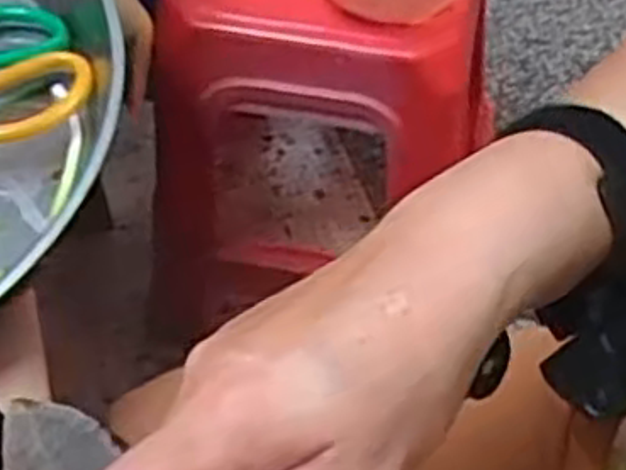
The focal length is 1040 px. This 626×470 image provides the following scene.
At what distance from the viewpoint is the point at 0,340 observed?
1.641ft

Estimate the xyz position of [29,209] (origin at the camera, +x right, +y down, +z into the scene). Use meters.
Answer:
(-0.146, -0.013, 0.552)

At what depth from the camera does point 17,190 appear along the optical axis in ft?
1.843

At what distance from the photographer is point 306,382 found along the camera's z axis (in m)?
0.288

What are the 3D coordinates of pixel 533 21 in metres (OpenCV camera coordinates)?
(0.368, -0.357, 1.703)

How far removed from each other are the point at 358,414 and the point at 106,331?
1.071 meters

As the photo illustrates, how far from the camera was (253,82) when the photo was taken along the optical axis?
966 millimetres

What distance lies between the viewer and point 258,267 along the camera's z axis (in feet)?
3.907

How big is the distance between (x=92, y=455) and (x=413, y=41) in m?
0.587

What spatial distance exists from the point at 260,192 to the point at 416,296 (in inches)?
46.29

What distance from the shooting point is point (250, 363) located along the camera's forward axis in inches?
11.53

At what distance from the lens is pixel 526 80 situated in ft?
5.353

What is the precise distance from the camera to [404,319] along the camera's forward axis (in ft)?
0.968

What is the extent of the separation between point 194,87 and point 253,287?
0.318 m

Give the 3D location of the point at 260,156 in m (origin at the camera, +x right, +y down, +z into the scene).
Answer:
(-0.073, -0.112, 1.497)

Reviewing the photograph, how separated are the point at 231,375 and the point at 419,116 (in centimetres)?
72.0

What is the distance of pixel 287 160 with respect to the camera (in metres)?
1.517
